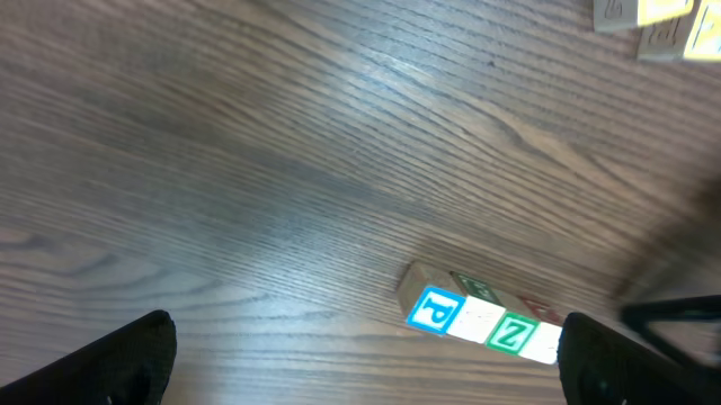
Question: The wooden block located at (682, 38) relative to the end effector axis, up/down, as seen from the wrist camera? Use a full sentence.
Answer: To bring the jaws onto the wooden block located at (682, 38) vertically in the wrist view, the gripper should travel 2.6 inches up.

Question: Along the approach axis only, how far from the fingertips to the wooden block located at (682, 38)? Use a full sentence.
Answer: Ignoring sideways offset, the wooden block located at (682, 38) is ahead of the fingertips along the gripper's pointing direction by 5.5 inches.

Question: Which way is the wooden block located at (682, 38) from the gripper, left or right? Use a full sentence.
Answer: To bring the tool in line with the wooden block located at (682, 38), nudge it right.

